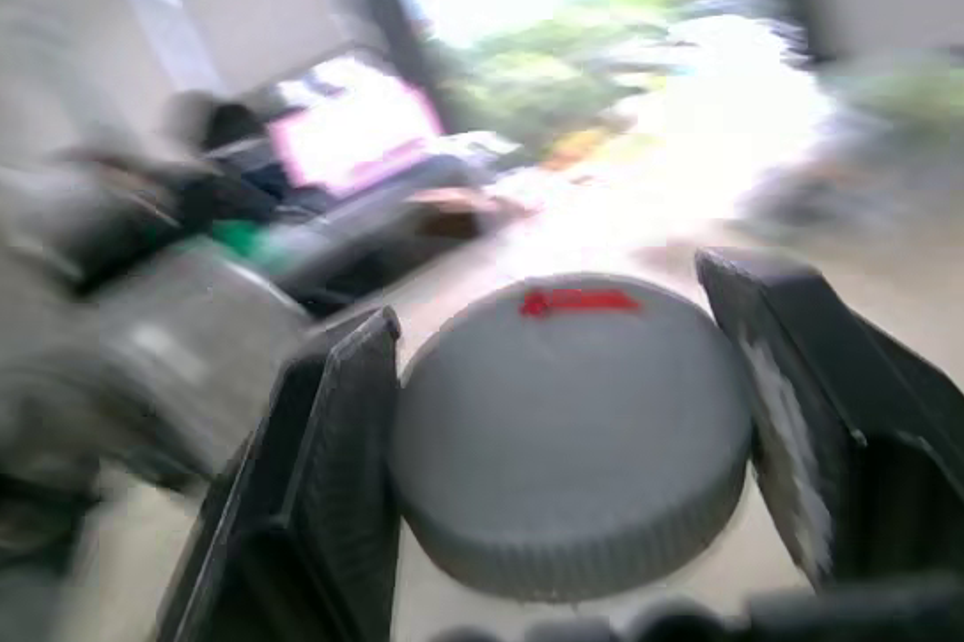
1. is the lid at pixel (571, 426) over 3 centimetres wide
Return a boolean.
true
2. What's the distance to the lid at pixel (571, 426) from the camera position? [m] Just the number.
0.082
